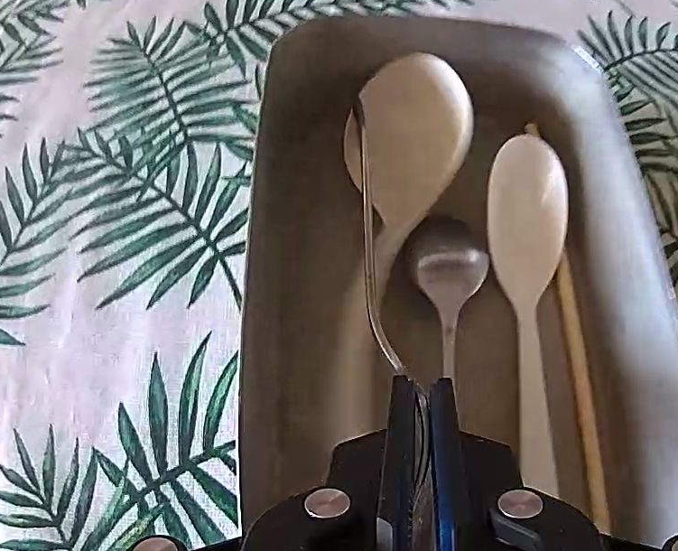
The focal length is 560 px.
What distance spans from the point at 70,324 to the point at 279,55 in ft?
0.403

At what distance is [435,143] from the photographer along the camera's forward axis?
0.642ft

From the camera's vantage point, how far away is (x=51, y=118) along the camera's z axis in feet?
0.765

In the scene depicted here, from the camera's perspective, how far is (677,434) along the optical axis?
134mm

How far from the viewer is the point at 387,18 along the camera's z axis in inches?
7.51

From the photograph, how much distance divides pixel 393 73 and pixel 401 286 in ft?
0.263

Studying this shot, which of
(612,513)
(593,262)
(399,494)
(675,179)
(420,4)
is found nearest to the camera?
(399,494)

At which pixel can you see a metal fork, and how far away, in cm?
[370,238], 19.9 cm

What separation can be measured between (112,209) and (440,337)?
138 millimetres

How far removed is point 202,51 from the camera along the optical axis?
25.2 cm

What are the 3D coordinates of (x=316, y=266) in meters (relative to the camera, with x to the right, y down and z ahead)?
(-0.008, -0.003, 0.197)

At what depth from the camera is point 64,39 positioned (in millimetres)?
259

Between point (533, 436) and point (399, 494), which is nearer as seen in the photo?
point (399, 494)

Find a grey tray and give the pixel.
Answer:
[622,259]

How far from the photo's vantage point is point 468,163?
0.216 meters

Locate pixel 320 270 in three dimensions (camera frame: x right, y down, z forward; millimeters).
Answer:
(-7, -2, 197)

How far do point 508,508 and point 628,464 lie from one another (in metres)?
0.109

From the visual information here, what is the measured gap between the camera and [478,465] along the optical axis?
93mm

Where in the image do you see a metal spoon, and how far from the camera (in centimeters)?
(449,266), 19.5 centimeters

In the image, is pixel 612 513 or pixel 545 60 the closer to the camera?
pixel 612 513
